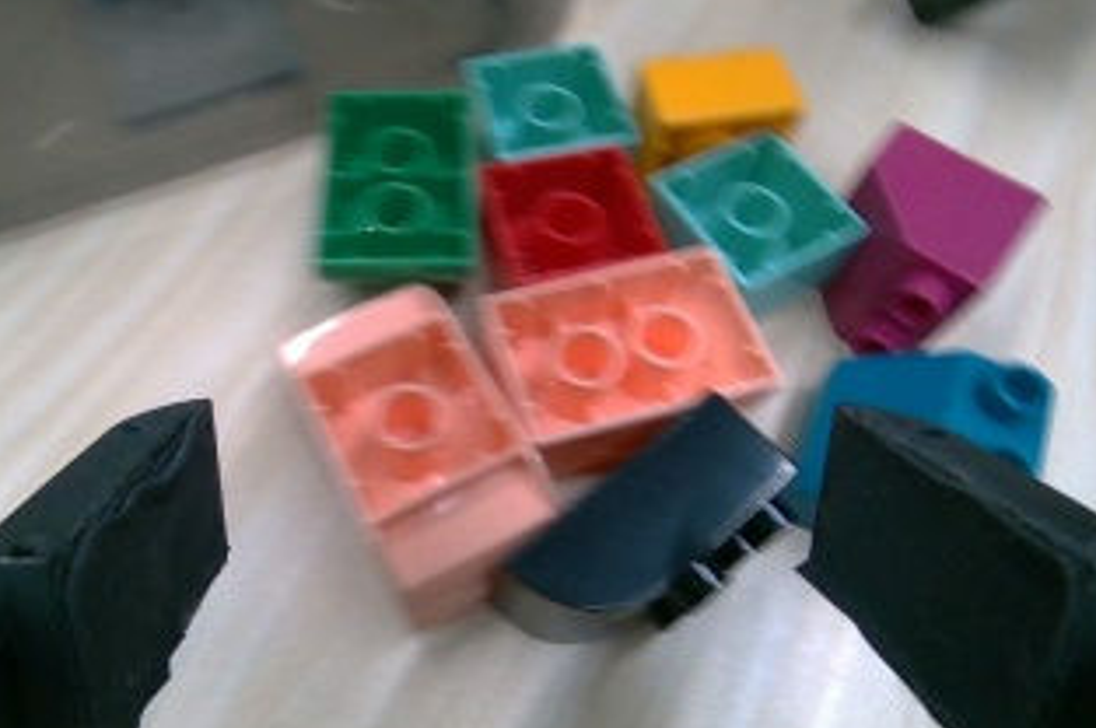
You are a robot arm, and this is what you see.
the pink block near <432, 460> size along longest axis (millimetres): 57
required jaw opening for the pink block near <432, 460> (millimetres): 31
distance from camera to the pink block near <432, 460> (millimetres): 137
